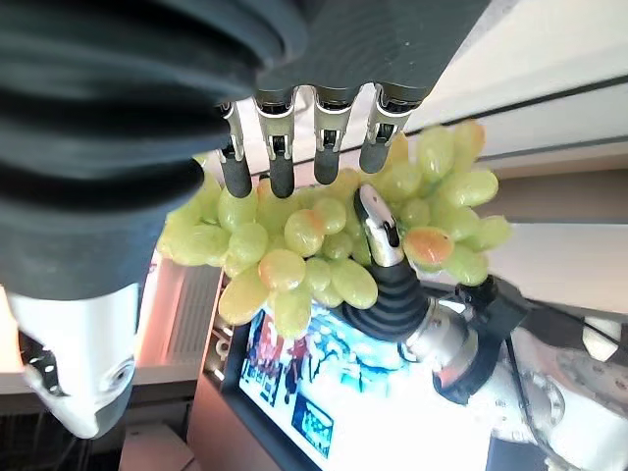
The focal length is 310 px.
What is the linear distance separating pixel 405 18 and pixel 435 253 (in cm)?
12.6

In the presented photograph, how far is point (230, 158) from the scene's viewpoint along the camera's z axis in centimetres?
13.8

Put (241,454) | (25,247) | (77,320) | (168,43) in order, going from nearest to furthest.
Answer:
(168,43) → (25,247) → (77,320) → (241,454)

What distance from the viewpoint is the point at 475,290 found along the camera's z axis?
217mm

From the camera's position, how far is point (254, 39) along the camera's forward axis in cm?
4.7

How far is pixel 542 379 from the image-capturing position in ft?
0.617

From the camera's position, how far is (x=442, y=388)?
0.689 feet

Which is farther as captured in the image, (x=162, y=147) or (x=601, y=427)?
(x=601, y=427)

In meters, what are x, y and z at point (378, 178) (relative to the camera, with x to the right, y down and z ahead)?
(0.048, -0.046, 0.191)

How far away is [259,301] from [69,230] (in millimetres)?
115

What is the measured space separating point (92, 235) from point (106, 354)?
2.72 inches

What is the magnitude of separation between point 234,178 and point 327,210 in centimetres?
5.3

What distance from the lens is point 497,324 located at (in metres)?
0.204

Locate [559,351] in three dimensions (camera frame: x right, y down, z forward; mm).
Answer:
(176, 67, 211)

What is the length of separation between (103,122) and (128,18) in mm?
13

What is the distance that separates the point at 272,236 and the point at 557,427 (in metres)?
0.198

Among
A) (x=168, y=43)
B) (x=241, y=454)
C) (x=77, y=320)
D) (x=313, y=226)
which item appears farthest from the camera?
(x=241, y=454)

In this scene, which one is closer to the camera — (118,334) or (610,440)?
(118,334)

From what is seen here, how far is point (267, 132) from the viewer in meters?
0.115

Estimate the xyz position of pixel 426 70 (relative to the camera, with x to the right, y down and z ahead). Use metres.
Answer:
(0.028, -0.041, 0.070)

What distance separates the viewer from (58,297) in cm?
8.9

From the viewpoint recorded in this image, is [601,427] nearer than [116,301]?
No

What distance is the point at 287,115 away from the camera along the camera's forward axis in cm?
11.2
